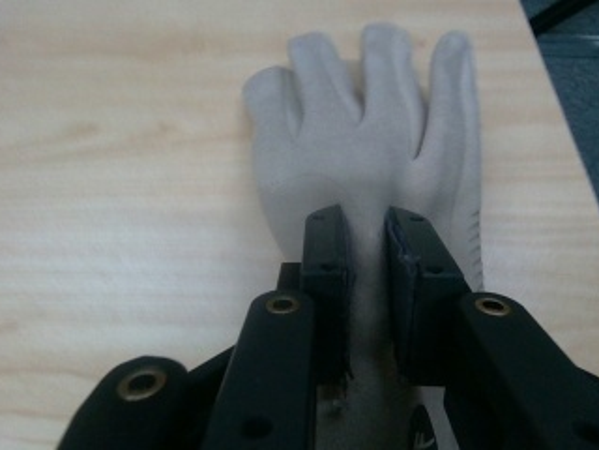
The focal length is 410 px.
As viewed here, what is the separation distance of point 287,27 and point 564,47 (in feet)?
4.236

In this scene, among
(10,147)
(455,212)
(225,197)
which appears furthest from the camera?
(10,147)

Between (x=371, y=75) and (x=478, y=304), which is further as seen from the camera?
(x=371, y=75)

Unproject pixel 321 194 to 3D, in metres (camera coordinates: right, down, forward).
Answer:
(0.008, -0.011, 0.151)

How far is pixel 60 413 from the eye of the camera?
136 millimetres

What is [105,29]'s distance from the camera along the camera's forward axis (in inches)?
9.33

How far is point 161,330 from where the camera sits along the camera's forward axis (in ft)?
0.486

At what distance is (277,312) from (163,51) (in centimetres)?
20.1

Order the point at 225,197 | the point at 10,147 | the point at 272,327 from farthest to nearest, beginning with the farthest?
the point at 10,147, the point at 225,197, the point at 272,327

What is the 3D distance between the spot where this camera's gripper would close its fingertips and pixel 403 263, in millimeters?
30

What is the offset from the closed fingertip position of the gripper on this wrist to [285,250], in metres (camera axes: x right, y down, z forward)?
(-0.021, 0.003, 0.043)

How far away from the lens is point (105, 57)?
0.225 meters

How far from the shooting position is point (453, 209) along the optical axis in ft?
0.495

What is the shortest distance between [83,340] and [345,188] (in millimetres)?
107

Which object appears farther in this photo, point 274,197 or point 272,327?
point 274,197

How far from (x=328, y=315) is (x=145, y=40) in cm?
21.4

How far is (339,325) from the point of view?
0.077 m

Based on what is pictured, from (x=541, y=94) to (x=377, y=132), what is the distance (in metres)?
0.104

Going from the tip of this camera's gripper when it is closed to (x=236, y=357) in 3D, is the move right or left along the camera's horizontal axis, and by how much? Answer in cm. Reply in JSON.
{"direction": "left", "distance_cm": 2.5}

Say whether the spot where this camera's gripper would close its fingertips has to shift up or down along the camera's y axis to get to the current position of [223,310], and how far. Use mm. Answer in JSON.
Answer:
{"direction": "down", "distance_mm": 25}

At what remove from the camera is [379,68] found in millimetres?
180

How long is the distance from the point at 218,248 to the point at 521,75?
177 mm

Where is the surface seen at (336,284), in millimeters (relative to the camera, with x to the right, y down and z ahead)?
(7, 11, 77)

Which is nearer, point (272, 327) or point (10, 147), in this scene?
point (272, 327)

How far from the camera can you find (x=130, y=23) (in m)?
0.239

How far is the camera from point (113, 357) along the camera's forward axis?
145 mm

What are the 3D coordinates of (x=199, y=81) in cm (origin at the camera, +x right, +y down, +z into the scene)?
(-5.1, -7.4, 21.2)
